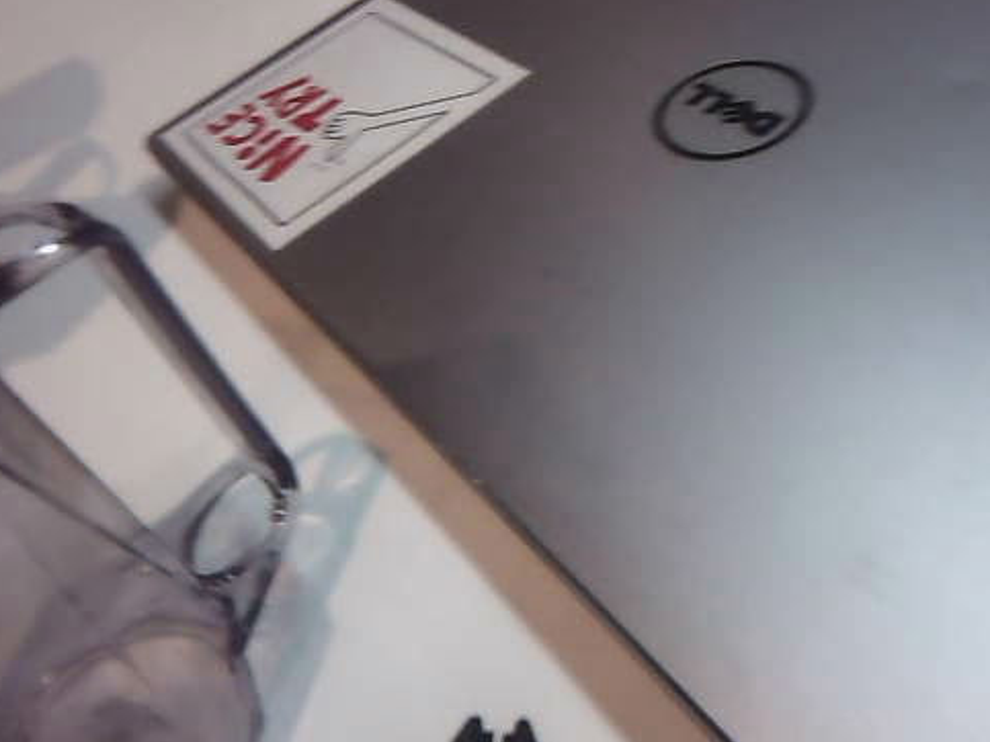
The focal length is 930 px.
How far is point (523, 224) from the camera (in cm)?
23.2
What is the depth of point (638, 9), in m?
0.278
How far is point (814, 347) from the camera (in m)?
0.185
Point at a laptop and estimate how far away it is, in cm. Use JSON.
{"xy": [784, 244], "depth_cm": 20.4}
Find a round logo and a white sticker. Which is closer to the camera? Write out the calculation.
Round logo: at (732, 109), depth ≈ 23.8 cm
White sticker: at (322, 121), depth ≈ 28.6 cm
Compare the depths: 23.8 < 28.6
Closer to the camera: round logo
